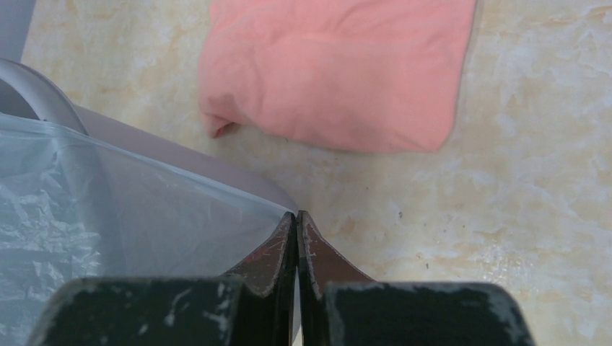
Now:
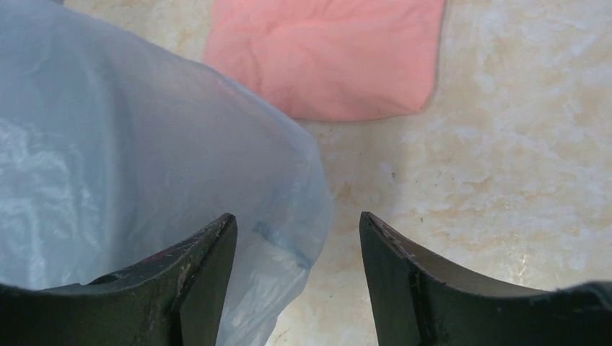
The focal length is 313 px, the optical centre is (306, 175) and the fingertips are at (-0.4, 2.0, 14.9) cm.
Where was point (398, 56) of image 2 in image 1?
[416, 88]
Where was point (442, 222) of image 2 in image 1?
[449, 270]
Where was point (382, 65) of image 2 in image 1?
[398, 95]
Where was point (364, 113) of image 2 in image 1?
[374, 145]
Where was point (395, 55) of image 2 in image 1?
[413, 87]
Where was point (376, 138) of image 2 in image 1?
[385, 173]
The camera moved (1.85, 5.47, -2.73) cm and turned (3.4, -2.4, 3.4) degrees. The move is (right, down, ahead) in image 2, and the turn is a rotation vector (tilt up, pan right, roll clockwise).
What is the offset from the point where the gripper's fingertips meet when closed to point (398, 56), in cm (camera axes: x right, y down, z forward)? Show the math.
Match in image 1: (416, 88)
Lens distortion: small
With the camera's turn undone = (416, 88) rotated by (-3.4, 2.4, -3.4) degrees = (424, 100)
Shift in y = 100 − 56 = 44 px
Pixels from centre = 100 − 175 = -75 px
Depth = (focal length × move down − pixels from centre × move ahead) / shift = (313 × 5.47 − (-75) × (-2.73)) / 44 = (1712.11 − 204.75) / 44 = 1507.36 / 44 = 34.3 cm
Right of the camera = (x − centre x) × depth / focal length = (398 − 306) × 34.3 / 313 = 10.1 cm
Down from the camera = (y − centre y) × depth / focal length = (56 − 175) × 34.3 / 313 = -13.0 cm
From the fingertips = (right, down, depth) − fingertips = (10.1, -13.0, 34.3) − (-0.4, 2.0, 14.9) = (10.5, -15.0, 19.4) cm
Would closing now pinch that exact spot? no
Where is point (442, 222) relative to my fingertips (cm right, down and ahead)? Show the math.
Match in image 1: (449, 270)
Lens distortion: small
With the camera's turn undone = (449, 270) rotated by (-3.4, 2.4, -3.4) degrees = (474, 283)
Shift in y = 283 − 222 = 61 px
Pixels from centre = 283 − 175 = 108 px
Depth = (focal length × move down − pixels from centre × move ahead) / shift = (313 × 5.47 − 108 × (-2.73)) / 61 = (1712.11 − (-294.84)) / 61 = 2006.95 / 61 = 32.9 cm
Right of the camera ≈ 14.4 cm
Down from the camera ≈ 5.0 cm
From the fingertips = (right, down, depth) − fingertips = (14.4, 5.0, 32.9) − (-0.4, 2.0, 14.9) = (14.8, 3.0, 18.0) cm
Would closing now pinch that exact spot? no
